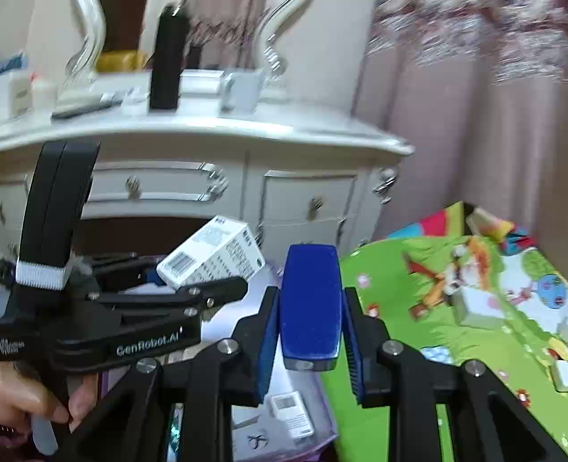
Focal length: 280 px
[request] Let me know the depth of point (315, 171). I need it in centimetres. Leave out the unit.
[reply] 53.8
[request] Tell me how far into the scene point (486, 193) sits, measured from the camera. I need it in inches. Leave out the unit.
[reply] 21.6
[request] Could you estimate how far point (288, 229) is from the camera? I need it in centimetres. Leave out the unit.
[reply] 59.3
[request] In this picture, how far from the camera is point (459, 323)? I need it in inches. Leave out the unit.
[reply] 14.1
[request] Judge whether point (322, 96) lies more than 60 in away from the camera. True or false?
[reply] false
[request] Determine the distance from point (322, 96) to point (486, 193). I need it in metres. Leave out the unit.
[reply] 0.639
